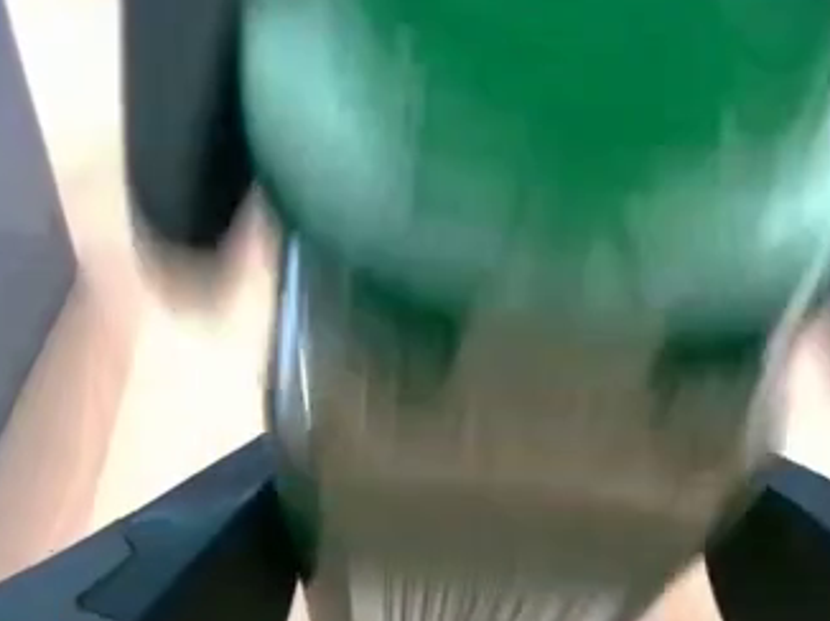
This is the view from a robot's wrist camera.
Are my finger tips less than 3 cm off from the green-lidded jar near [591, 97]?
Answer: no
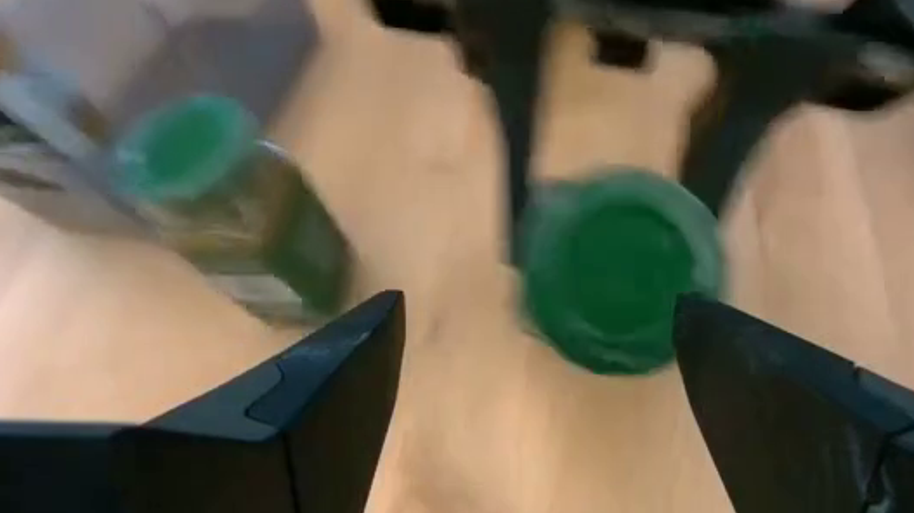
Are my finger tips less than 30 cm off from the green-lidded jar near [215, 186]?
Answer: yes
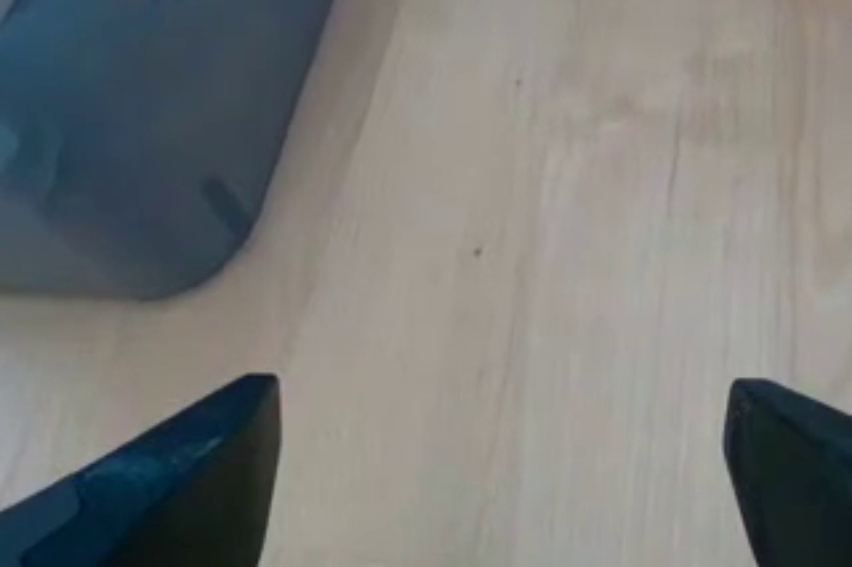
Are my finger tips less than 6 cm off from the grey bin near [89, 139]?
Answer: no
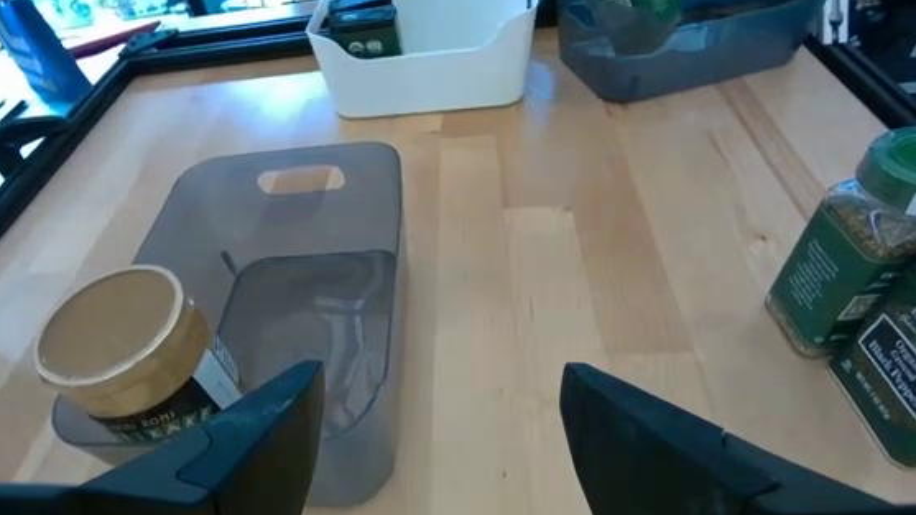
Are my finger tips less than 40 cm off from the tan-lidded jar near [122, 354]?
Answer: yes
